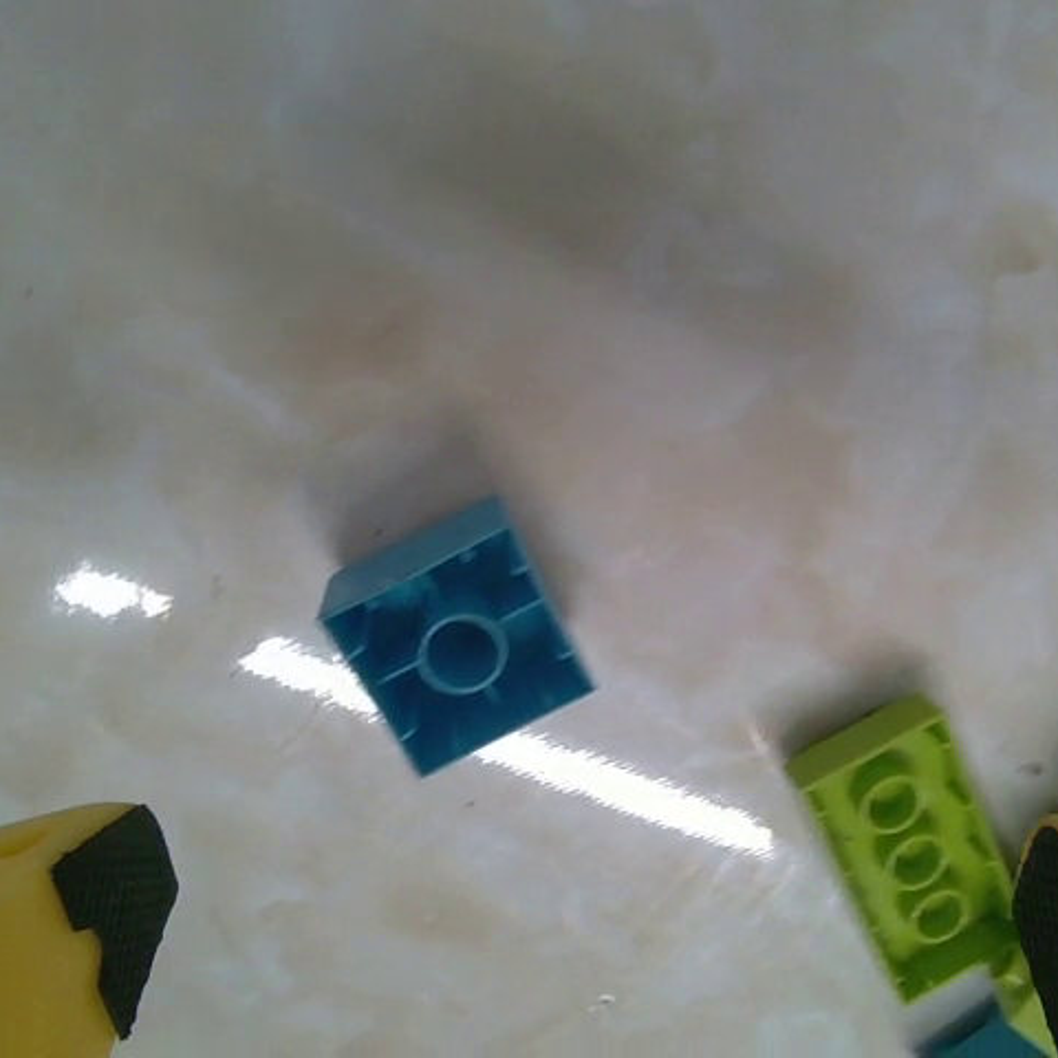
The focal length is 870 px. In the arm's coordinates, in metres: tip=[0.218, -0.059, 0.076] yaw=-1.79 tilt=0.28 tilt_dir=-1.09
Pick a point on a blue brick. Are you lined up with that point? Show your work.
Blue brick: pixel (444, 622)
Spot straight below the gripper: (526, 672)
Error right in the picture ≈ -0.012 m
Error up in the picture ≈ 0.010 m
Picture right, in the arm's axes = (cos(yaw), sin(yaw)) = (cos(-1.79), sin(-1.79)) = (-0.217, -0.976)
Picture up, in the arm's axes = (-sin(yaw), cos(yaw)) = (0.976, -0.217)
Move = error right × picture right + error up × picture up = -0.012 × (-0.217, -0.976) + 0.010 × (0.976, -0.217) = (0.012, 0.010) m
Goal = tip + move = (0.218, -0.059) + (0.012, 0.010) = (0.230, -0.049) m
Length of the move = √(0.012² + 0.010²) = 0.016 m
Lined up (within 0.02 m)? 0.016 < 0.02, so yes
